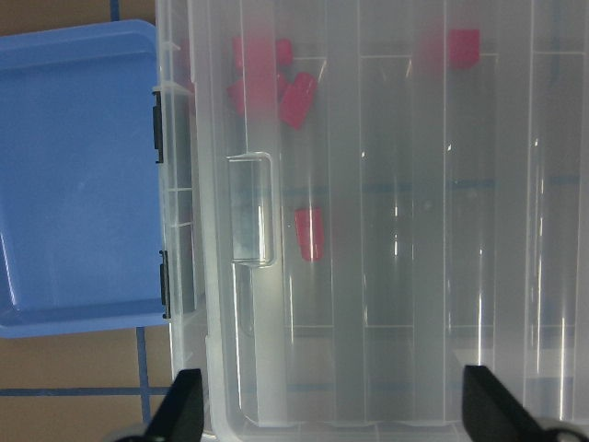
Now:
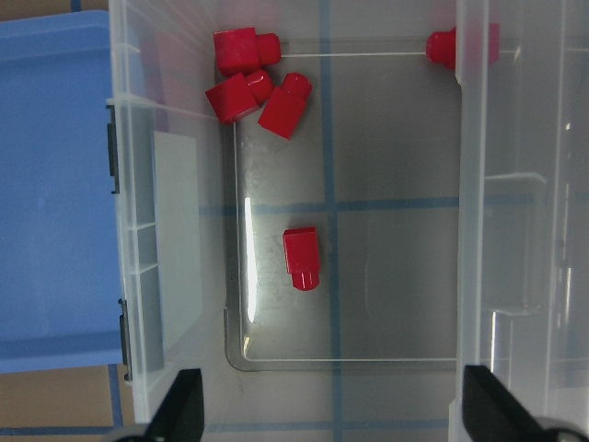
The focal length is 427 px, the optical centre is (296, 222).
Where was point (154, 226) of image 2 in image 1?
[190, 190]
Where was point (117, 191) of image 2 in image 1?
[160, 161]
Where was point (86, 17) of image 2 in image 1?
[126, 26]
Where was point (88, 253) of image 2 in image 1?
[121, 230]
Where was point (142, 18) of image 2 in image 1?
[182, 23]
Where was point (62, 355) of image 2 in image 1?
[97, 320]
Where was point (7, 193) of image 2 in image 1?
[52, 178]
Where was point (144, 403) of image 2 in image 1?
[180, 336]
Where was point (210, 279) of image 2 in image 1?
[229, 249]
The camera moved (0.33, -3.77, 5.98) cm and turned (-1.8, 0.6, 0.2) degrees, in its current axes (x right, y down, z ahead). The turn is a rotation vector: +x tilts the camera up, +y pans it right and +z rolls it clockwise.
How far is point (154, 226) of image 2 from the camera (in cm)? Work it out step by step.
In image 1: (190, 190)
Lens distortion: small
Corrected for the turn = (190, 190) rotated by (1.8, -0.6, -0.2) degrees = (185, 177)
Parallax in y = 177 - 226 = -49 px
Pixels from centre = 177 - 222 = -45 px
Depth = (focal length * move down - pixels from centre * move ahead) / parallax = (427 * (-3.77) - (-45) * 5.98) / (-49) = (-1609.79 - (-269.1)) / (-49) = -1340.69 / (-49) = 27.4 cm
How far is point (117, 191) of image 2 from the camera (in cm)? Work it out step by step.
In image 1: (160, 161)
Lens distortion: small
Corrected for the turn = (160, 161) rotated by (1.8, -0.6, -0.2) degrees = (154, 148)
Parallax in y = 148 - 191 = -43 px
Pixels from centre = 148 - 222 = -74 px
Depth = (focal length * move down - pixels from centre * move ahead) / parallax = (427 * (-3.77) - (-74) * 5.98) / (-43) = (-1609.79 - (-442.52)) / (-43) = -1167.27 / (-43) = 27.1 cm
